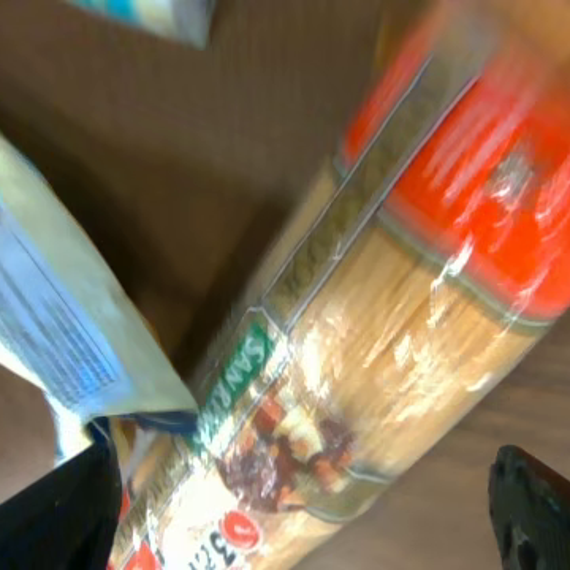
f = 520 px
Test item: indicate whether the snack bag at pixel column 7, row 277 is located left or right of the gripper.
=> left
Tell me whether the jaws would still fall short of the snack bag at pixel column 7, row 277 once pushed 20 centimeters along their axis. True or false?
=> false
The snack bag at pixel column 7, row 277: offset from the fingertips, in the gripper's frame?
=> left by 13.3 centimeters, down by 2.2 centimeters, forward by 13.6 centimeters
